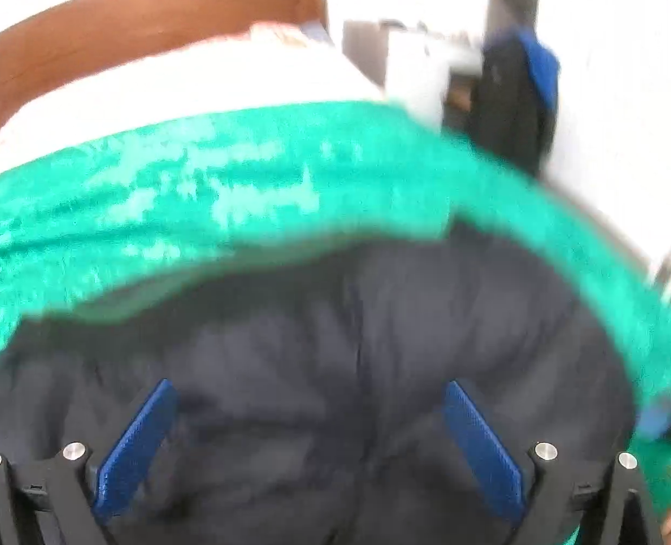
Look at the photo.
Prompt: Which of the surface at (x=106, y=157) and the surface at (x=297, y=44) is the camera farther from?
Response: The surface at (x=297, y=44).

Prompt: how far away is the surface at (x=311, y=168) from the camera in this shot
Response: Roughly 59.9 cm.

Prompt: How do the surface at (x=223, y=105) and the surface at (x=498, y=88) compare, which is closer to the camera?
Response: The surface at (x=223, y=105).

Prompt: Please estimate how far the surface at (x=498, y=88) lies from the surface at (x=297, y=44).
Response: Roughly 102.7 cm.

